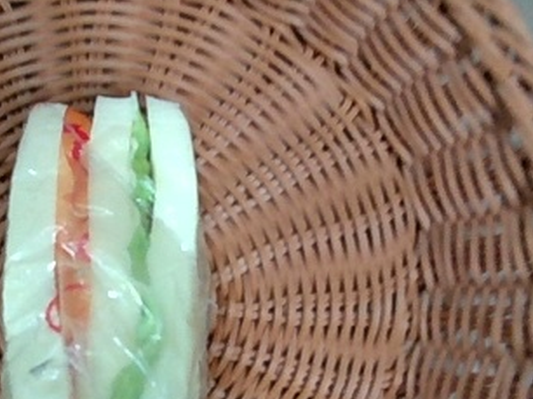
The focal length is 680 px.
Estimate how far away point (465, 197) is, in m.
0.209
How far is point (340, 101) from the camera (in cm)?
22.8
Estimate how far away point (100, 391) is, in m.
0.146
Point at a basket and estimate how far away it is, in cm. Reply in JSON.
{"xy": [404, 232], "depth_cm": 22.9}
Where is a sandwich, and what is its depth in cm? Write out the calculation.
Location: (101, 356)
Endpoints: (2, 363), (202, 363)
Size in pixels = 202 − 2 = 200 px
Actual size ≈ 4.7 cm
Depth = focal length × actual size / size in pixels = 680 × 4.7 / 200 = 16.0 cm
